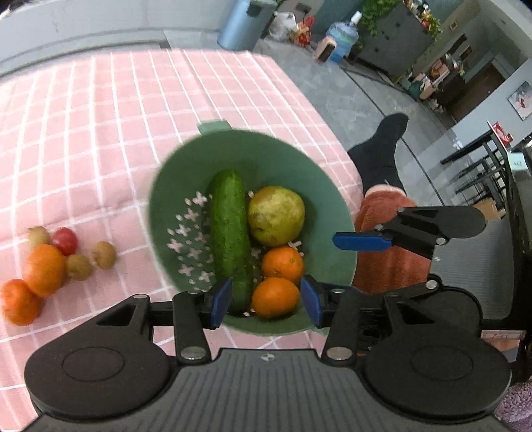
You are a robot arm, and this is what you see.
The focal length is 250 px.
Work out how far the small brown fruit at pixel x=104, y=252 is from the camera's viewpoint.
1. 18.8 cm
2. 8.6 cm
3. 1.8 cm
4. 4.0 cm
1
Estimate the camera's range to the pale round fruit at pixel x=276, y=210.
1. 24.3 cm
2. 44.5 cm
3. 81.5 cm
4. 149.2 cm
1
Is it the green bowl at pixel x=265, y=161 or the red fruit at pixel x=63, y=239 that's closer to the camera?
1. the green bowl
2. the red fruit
2
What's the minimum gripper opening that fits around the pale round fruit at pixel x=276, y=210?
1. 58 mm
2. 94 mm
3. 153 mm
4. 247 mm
1
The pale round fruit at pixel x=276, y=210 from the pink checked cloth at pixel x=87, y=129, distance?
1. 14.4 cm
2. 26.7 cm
2
